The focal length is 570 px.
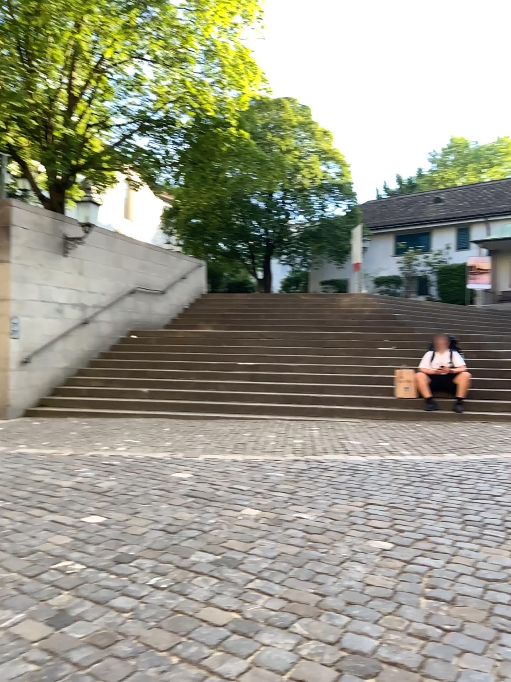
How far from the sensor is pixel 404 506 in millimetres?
4219

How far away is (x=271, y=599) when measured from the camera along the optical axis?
269 cm

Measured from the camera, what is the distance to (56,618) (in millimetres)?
2566

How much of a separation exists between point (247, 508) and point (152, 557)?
3.56ft

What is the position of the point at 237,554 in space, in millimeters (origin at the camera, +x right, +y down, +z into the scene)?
(-101, 1273, 3270)

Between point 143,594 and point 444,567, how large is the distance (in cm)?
158

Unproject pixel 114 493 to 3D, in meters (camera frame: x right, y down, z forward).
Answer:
(-1.16, 1.31, 4.68)

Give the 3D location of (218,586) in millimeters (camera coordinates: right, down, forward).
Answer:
(-182, 1269, 2848)

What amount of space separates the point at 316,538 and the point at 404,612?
103 centimetres

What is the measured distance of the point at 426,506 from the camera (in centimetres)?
420

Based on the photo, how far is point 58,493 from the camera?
4.73m

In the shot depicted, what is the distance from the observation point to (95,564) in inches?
124

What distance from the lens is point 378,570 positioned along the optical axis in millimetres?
3027

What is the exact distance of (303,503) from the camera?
4336 millimetres

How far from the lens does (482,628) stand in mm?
2404
